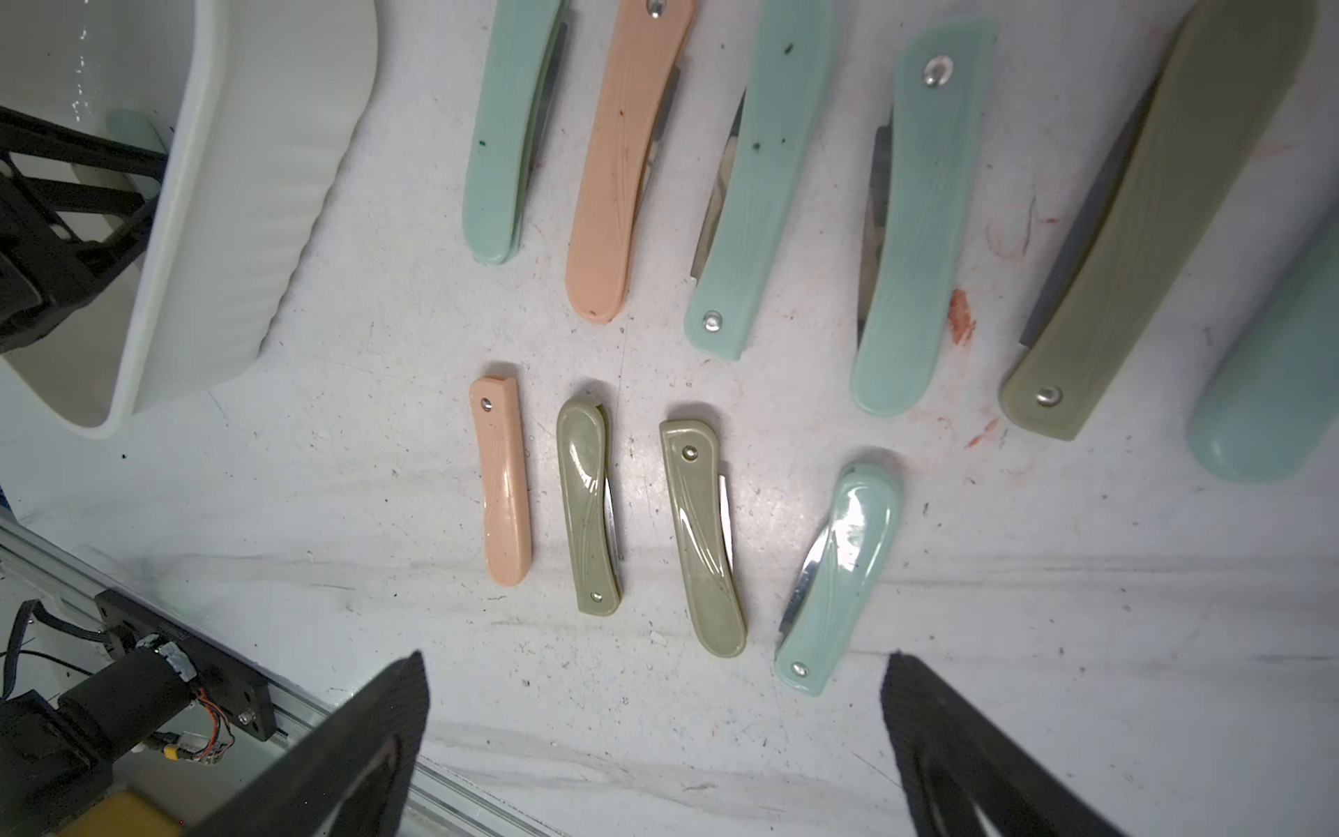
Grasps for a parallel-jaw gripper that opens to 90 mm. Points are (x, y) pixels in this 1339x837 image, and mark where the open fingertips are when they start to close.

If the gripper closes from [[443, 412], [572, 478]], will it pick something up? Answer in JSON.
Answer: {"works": false, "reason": "blocked"}

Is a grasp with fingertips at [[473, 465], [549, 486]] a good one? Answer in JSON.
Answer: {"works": true}

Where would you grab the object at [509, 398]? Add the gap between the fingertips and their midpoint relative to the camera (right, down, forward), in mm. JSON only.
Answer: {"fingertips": [[474, 475], [549, 492]], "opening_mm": 40, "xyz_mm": [-64, 28, 217]}

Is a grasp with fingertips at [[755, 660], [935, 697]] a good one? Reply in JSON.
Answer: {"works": false, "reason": "off_balance"}

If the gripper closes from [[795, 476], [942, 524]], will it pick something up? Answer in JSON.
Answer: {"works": true}

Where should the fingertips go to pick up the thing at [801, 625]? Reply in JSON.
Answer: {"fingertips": [[782, 522], [915, 577]]}

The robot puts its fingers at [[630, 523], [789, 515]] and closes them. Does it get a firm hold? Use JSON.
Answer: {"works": true}

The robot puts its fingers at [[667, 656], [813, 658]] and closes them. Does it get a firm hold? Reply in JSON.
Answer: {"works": false, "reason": "slips"}

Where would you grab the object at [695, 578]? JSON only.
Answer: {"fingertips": [[658, 537], [762, 538]]}

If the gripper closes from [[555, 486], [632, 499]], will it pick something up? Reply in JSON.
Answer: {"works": true}

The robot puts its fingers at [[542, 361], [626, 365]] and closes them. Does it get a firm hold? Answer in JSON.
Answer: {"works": false, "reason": "misses"}

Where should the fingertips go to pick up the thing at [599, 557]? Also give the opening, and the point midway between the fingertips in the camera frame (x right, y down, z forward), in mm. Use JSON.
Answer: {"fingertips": [[552, 502], [637, 515]], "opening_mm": 41, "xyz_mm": [-25, 37, 206]}

